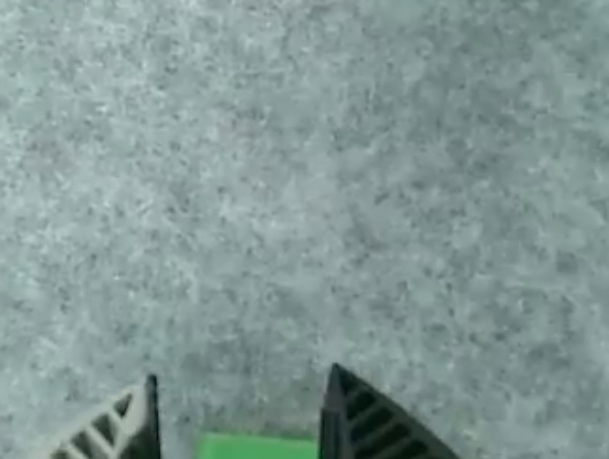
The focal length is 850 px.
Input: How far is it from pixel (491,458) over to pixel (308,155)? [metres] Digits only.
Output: 0.069
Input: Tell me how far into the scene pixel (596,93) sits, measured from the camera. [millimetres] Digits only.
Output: 184
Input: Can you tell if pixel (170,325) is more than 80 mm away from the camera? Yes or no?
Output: Yes
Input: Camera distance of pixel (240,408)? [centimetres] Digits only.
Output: 15.8
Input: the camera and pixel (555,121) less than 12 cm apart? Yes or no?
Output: No
